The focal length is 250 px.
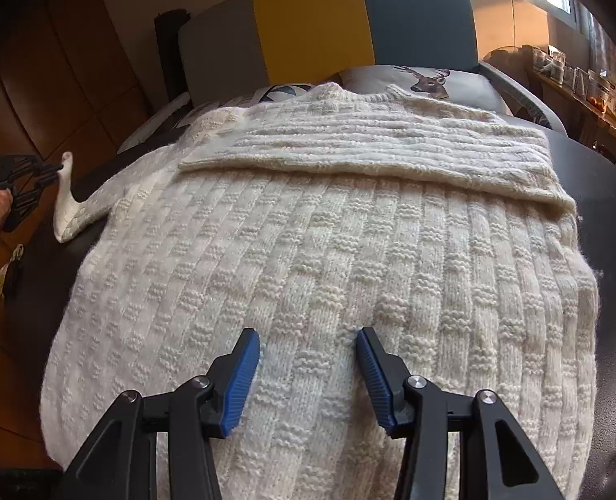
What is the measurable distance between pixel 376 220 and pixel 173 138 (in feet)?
1.404

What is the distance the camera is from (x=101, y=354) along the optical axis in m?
0.128

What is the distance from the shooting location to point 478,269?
0.409ft

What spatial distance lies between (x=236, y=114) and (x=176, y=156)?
0.347 ft

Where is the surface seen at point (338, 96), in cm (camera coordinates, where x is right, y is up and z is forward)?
(4.0, 20.5, 29.0)

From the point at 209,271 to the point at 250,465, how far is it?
0.390ft

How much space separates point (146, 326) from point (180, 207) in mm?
117

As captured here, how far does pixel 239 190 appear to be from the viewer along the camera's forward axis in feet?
0.680

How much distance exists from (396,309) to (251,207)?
12.8cm

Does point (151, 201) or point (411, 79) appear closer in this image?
point (151, 201)

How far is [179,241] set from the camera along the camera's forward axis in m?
0.182

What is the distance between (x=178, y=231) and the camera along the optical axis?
7.50 inches

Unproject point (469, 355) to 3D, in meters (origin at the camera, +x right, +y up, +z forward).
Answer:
(0.081, -0.051, 0.099)

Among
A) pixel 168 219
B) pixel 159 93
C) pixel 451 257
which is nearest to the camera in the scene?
pixel 451 257

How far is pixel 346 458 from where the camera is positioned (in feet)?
0.271

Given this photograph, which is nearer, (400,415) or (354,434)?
(400,415)

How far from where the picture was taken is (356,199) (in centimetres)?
17.6

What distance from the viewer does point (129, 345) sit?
0.131 meters

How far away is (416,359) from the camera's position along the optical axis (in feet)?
0.345

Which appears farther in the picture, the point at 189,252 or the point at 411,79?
the point at 411,79

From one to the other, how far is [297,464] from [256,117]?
36.2 centimetres

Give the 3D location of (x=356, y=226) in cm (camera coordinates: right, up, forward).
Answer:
(3.1, 1.6, 16.1)

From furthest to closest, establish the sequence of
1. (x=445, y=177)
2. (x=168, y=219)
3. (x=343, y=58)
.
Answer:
(x=343, y=58)
(x=168, y=219)
(x=445, y=177)
